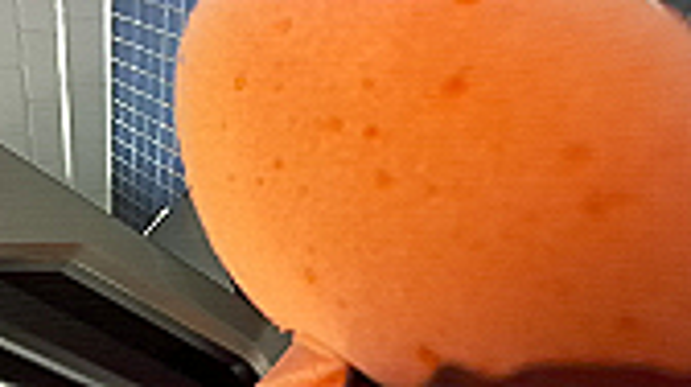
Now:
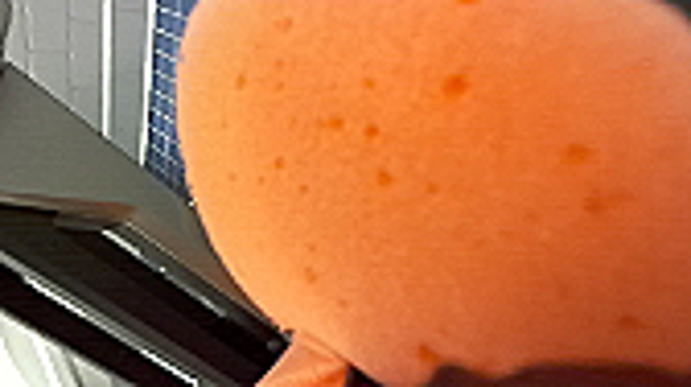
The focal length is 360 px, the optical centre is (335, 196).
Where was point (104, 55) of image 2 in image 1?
[60, 65]
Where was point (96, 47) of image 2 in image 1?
[51, 56]
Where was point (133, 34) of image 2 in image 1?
[90, 42]
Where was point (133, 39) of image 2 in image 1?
[91, 46]
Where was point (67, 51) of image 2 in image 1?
[19, 62]
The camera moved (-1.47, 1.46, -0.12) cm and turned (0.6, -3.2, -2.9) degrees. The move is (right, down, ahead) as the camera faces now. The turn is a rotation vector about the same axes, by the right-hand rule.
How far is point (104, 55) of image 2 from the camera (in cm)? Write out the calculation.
Match in image 1: (60, 65)
Lens distortion: small
With the camera's turn undone = (60, 65) rotated by (-0.6, 3.2, 2.9) degrees = (98, 62)
Disparity in y = 62 - 55 = 7 px, too small to triangulate
Estimated depth: about 86.0 cm
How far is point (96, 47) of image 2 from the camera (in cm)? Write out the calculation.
Match in image 1: (51, 56)
Lens distortion: small
With the camera's turn undone = (51, 56) rotated by (-0.6, 3.2, 2.9) degrees = (90, 53)
Disparity in x = 90 - 96 = -6 px, too small to triangulate
Estimated depth: about 84.1 cm
